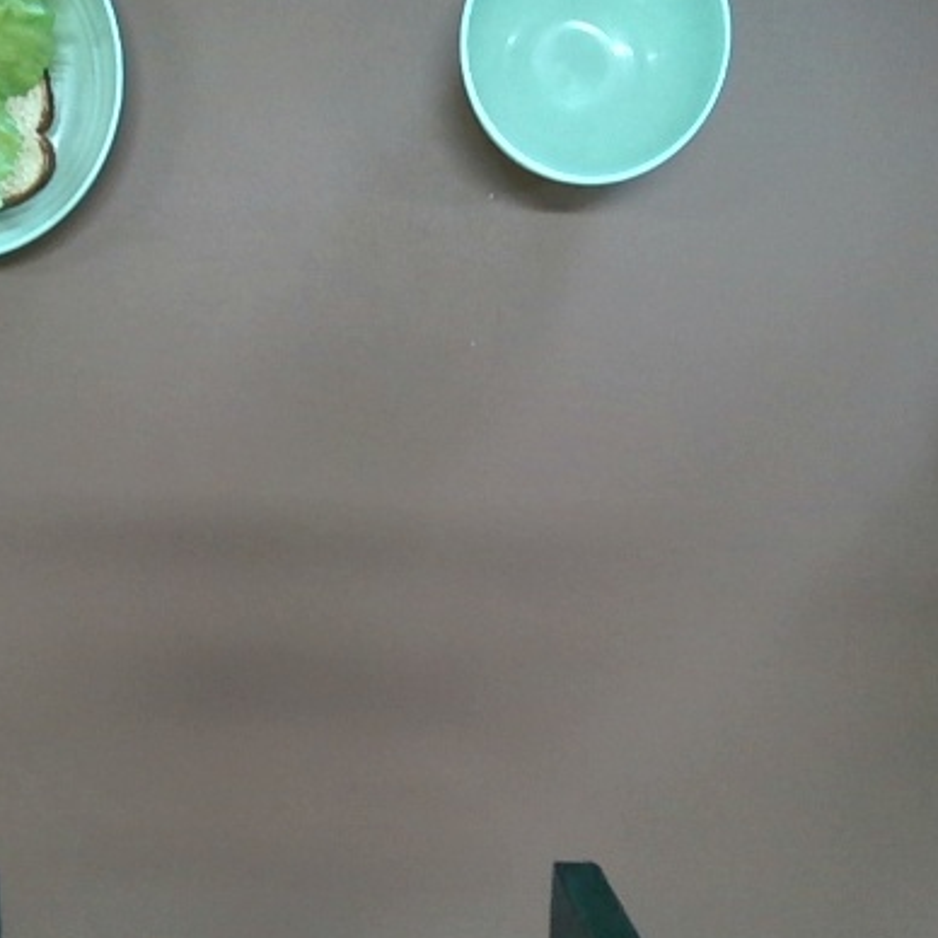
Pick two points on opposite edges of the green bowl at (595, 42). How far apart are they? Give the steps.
Actual span ≈ 13.2 cm
Edge pixels: (462, 62), (726, 62)
Span in the image = 726 - 462 = 264 px
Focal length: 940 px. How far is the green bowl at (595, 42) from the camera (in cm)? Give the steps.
Depth = focal length × actual span / span in the image = 940 × 13.2 / 264 = 47.0 cm
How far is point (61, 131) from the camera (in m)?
0.511
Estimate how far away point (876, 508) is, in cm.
56.0
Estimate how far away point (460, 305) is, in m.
0.536
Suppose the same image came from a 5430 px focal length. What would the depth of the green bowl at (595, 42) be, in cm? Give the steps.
Depth = focal length × actual span / span in the image = 5430 × 13.2 / 264 = 271.5 cm
